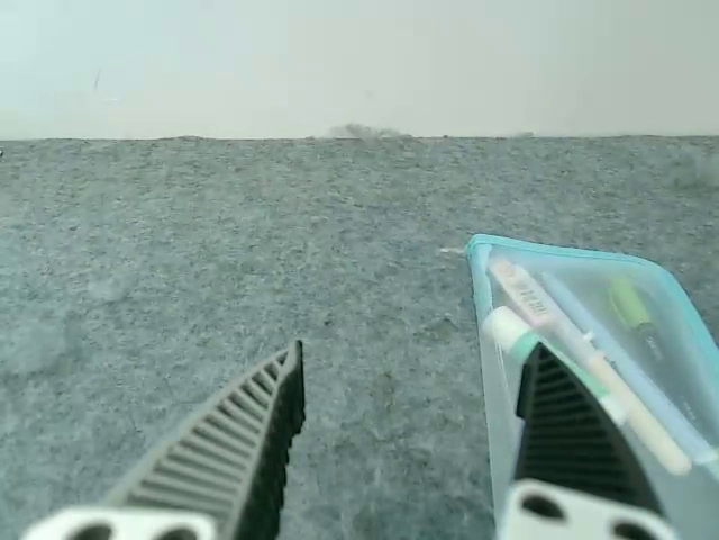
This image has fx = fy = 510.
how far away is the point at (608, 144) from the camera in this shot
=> That's 19.0 inches.
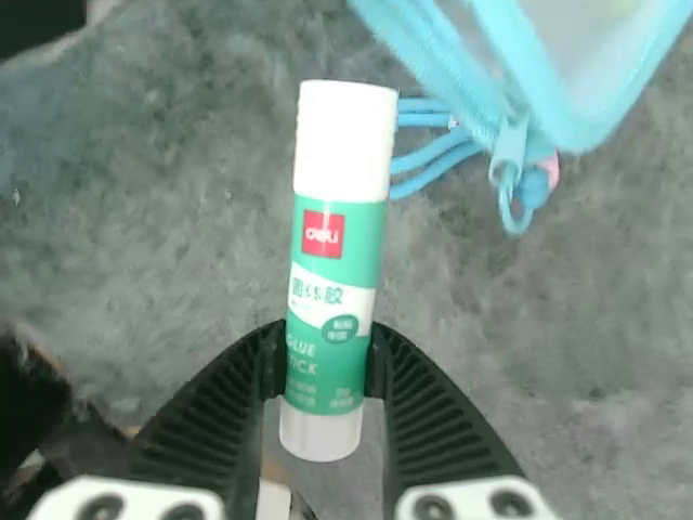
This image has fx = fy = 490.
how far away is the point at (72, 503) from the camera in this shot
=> That's 2.7 inches.
